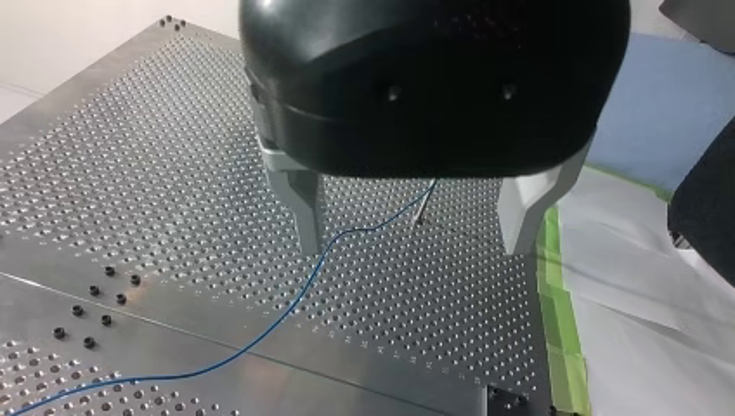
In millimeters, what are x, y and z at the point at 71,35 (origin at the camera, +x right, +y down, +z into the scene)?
(-950, -595, 1663)

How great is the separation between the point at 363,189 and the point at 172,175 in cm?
28.3

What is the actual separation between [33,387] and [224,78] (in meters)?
0.651

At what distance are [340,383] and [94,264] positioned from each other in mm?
305

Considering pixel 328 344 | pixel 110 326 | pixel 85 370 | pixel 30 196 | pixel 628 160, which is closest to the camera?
pixel 85 370

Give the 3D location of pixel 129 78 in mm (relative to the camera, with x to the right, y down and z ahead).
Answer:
(-409, -244, 886)

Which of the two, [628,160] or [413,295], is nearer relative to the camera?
[413,295]

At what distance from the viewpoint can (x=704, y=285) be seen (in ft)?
3.083

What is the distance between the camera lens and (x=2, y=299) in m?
0.528

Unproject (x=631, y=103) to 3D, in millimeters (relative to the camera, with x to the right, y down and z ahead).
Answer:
(644, -302, 1318)

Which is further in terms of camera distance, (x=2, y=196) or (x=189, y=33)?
(x=189, y=33)

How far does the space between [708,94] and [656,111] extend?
149 mm

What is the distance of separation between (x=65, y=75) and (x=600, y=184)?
1.688m

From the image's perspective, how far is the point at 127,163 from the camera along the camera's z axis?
0.728 metres

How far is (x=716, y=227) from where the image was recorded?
3.211ft

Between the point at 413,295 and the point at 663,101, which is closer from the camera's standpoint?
the point at 413,295

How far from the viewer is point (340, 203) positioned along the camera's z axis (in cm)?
79.5

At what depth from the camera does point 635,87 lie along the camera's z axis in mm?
1339

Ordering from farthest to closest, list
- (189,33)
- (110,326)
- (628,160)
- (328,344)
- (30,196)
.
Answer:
1. (628,160)
2. (189,33)
3. (30,196)
4. (328,344)
5. (110,326)

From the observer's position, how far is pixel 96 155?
72.3 centimetres

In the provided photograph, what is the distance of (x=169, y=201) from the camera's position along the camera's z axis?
69.5 centimetres

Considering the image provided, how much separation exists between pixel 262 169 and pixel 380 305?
29.4cm

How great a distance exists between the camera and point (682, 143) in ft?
4.144
